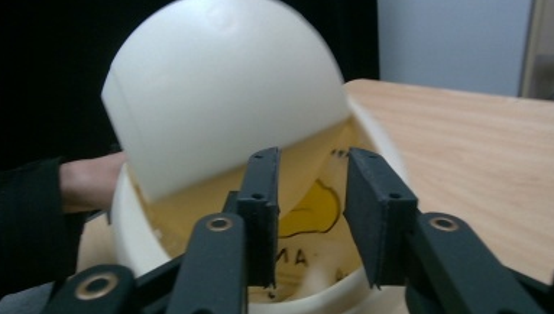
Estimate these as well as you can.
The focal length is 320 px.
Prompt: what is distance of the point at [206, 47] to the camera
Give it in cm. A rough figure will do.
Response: Close to 12 centimetres.

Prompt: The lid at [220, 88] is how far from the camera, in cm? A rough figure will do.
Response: Roughly 12 centimetres from the viewpoint.

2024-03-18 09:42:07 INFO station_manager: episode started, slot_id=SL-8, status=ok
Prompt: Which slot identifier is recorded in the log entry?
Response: SL-8

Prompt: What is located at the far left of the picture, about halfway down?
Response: It is part of a person's hand emerging from a dark sleeve.

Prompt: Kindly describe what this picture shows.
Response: A dark two-fingered gripper is positioned before a white container with a tilted lid and a yellowish interior, while a person's hand is visible beside it near a wooden surface.

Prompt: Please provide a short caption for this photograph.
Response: Gripper facing a white swing-lid container

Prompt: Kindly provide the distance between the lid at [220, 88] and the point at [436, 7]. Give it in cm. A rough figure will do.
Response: Roughly 158 centimetres.

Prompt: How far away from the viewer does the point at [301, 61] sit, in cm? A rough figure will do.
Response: Depth: 13 centimetres.

